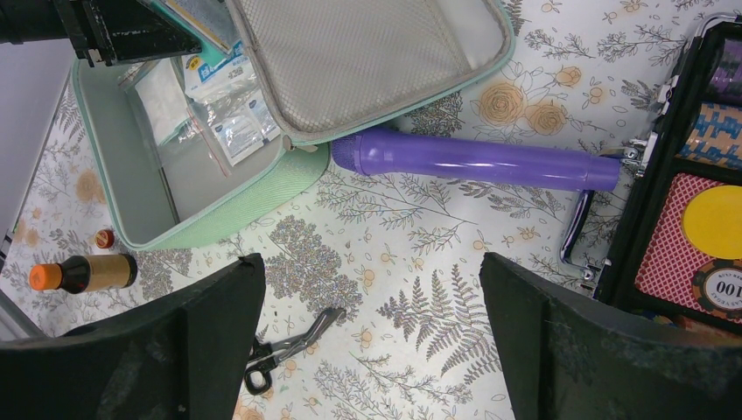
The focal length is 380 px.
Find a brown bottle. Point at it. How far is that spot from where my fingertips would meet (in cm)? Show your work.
Where the fingertips would meet: pixel (372, 261), depth: about 14.9 cm
Brown bottle: pixel (88, 273), depth: about 43.3 cm
Forward = object depth - fingertip depth = 43.3 - 14.9 = 28.4 cm
Right of the fingertips: about -32.9 cm
Down from the fingertips: about 5.0 cm
Distance = sqrt(forward^2 + right^2 + down^2) = sqrt(28.4^2 + (-32.9)^2 + 5.0^2) = 43.7 cm
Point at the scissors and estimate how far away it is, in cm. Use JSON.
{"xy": [266, 358], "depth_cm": 40.8}
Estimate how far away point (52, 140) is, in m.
0.570
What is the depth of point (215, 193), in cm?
43.5
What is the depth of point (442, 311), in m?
0.346
